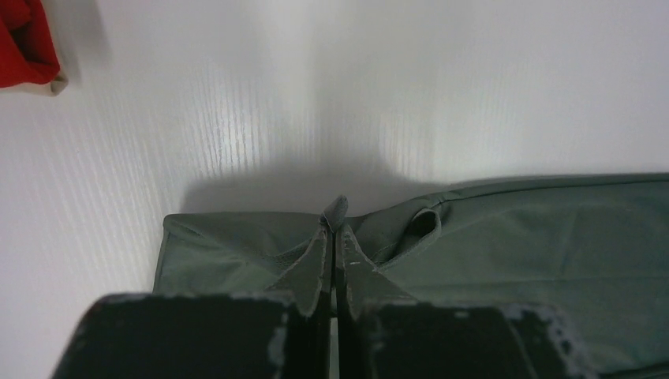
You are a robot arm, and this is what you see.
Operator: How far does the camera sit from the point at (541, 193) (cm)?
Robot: 24.7
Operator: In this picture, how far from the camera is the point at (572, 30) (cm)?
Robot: 21.6
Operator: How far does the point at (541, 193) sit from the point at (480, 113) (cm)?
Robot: 7.7
